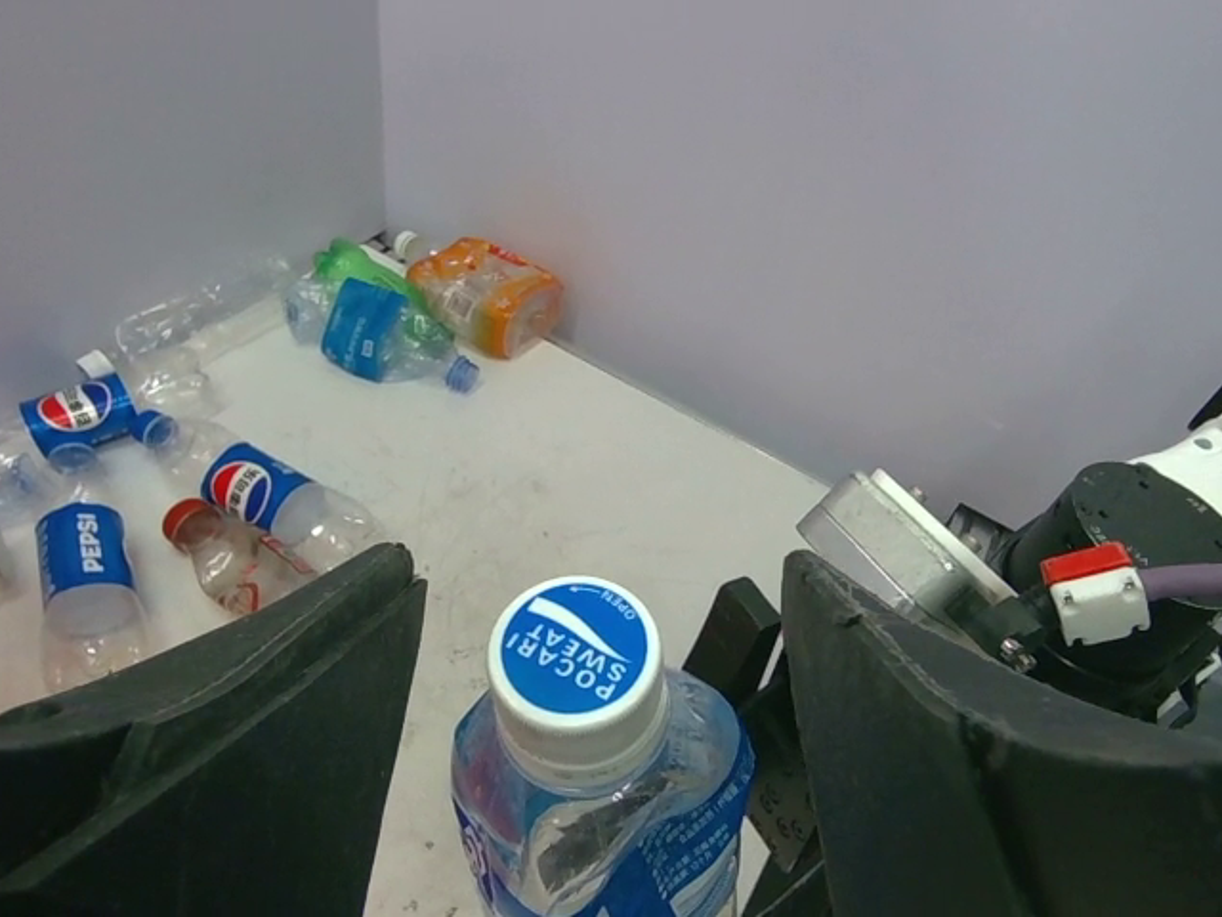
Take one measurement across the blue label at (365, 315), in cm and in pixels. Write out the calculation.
Actual size ≈ 8.6 cm
Edges: (347, 369), (376, 286)
Size in the image = √((376 − 347)² + (369 − 286)²) = 88 px
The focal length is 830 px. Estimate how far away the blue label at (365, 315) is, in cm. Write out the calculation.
Distance from the camera = focal length × actual size / size in the image = 830 × 8.6 / 88 = 81.1 cm
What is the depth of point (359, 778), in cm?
11.7
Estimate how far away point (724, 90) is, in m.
0.71
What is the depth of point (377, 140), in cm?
92.5
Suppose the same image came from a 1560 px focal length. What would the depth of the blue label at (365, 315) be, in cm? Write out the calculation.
Distance from the camera = focal length × actual size / size in the image = 1560 × 8.6 / 88 = 152.5 cm
